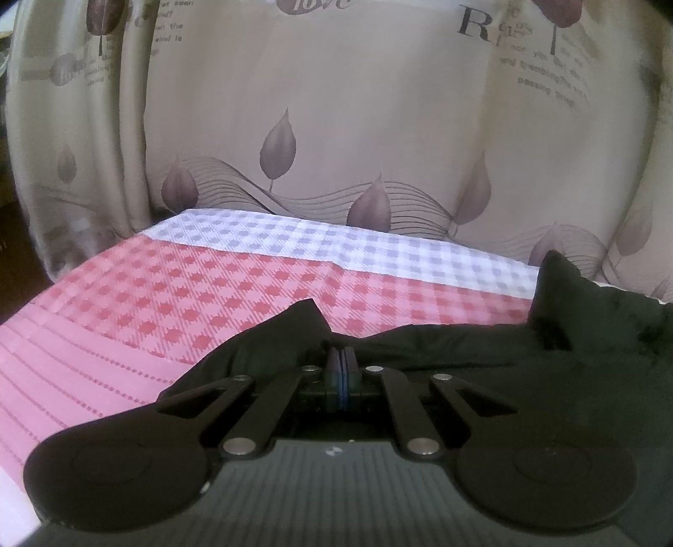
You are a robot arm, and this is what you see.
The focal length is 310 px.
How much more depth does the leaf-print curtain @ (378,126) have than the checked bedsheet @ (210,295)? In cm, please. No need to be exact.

The gap is 8 centimetres.

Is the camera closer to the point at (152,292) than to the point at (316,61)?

Yes.

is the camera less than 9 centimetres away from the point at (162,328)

No.

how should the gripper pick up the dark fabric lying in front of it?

Pinch a raised fold and lift slowly so it doesn't drag the cloth underneath.

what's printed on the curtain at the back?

It has leaf shapes on thin stems, wavy lines and some lettering.

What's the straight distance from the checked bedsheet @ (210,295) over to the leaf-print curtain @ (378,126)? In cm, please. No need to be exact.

Estimated: 27 centimetres.

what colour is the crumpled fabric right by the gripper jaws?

black or very dark green

